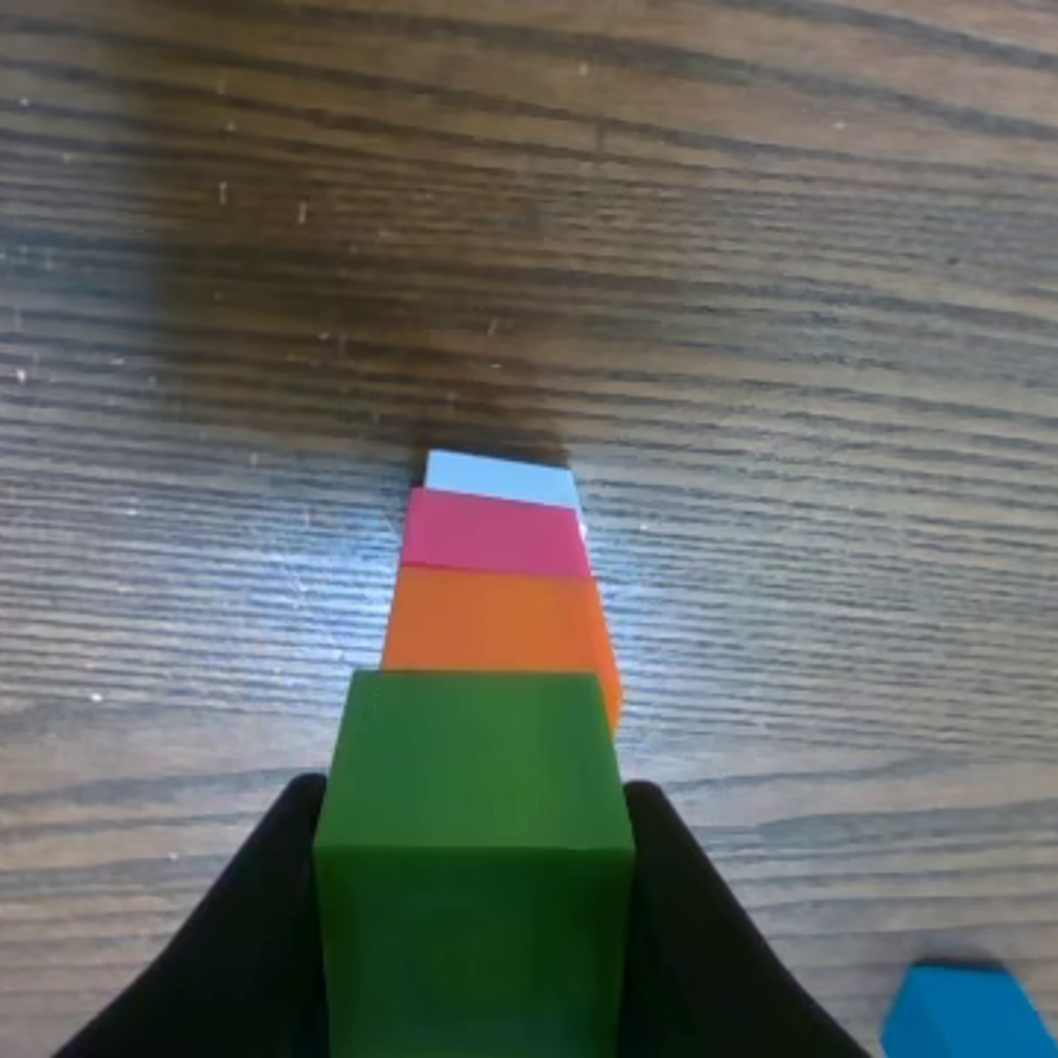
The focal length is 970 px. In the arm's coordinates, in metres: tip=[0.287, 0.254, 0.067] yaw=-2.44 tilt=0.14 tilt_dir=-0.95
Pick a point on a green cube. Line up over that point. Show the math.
Green cube: at (477, 853)
Where the gripper would land: (471, 834)
Offset right in the picture ~ 0.000 m
Offset up in the picture ~ 0.011 m
Picture right, in the arm's axes = (cos(yaw), sin(yaw)) = (cos(-2.44), sin(-2.44)) = (-0.764, -0.645)
Picture up, in the arm's axes = (-sin(yaw), cos(yaw)) = (0.645, -0.764)
Move = offset right * picture right + offset up * picture up = 0.000 * (-0.764, -0.645) + 0.011 * (0.645, -0.764) = (0.007, -0.008) m
Goal = tip + move = (0.287, 0.254) + (0.007, -0.008) = (0.294, 0.246) m
Length of the move = sqrt(0.007**2 + (-0.008)**2) = 0.011 m
Already lined up (within 0.02 m)? 0.011 < 0.02, so yes
